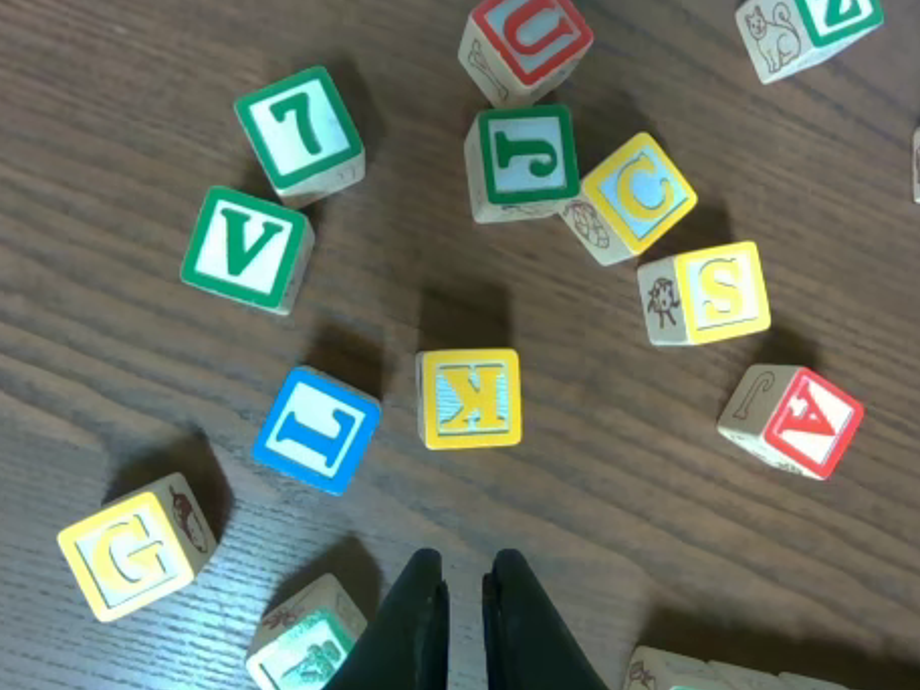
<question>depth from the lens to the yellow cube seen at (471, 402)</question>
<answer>202 mm</answer>
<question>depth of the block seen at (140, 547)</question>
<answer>189 mm</answer>
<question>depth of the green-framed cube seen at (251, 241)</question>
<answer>193 mm</answer>
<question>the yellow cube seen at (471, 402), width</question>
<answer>30 mm</answer>
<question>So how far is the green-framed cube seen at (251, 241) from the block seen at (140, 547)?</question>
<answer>95 mm</answer>
